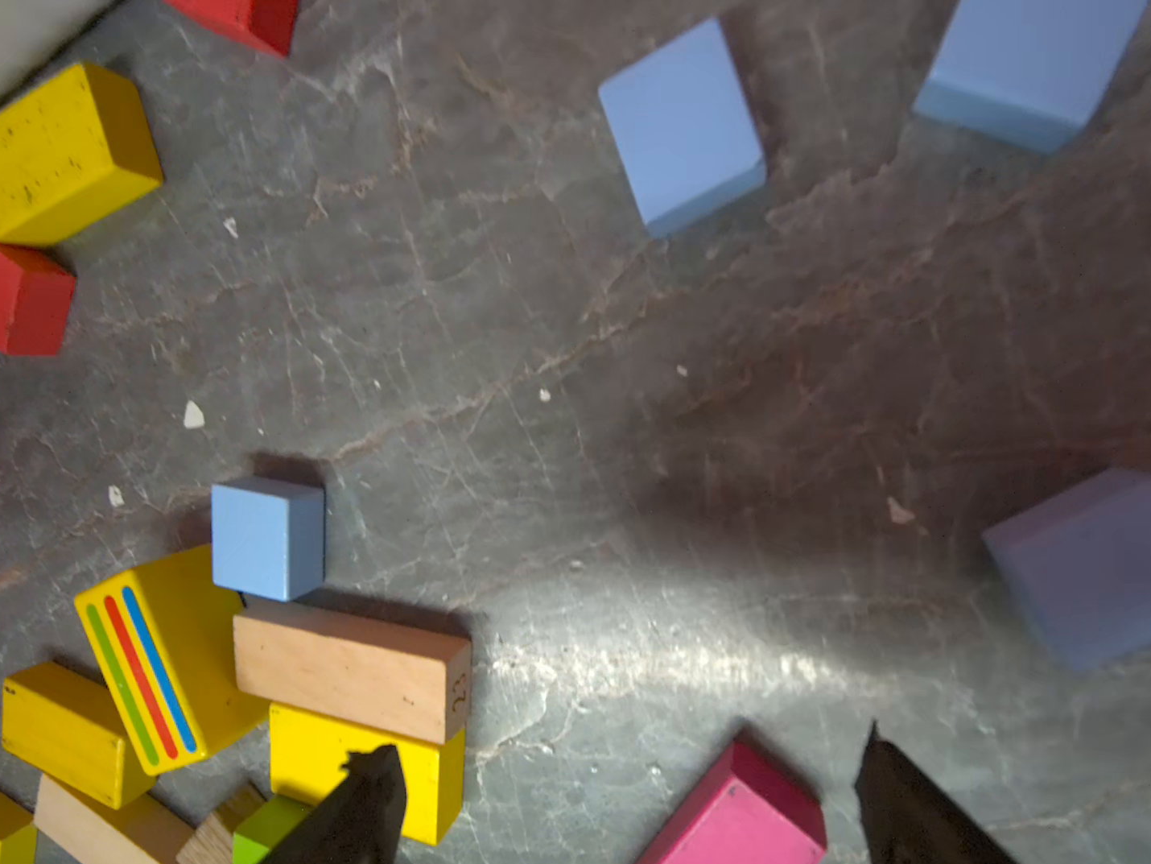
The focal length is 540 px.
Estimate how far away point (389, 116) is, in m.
0.150
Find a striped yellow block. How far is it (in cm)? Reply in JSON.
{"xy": [154, 659], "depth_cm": 15.9}
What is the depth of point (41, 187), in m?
0.164
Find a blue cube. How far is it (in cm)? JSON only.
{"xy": [682, 125], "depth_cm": 11.8}
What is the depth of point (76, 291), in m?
0.185
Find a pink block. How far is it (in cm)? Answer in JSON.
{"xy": [715, 861], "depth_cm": 13.8}
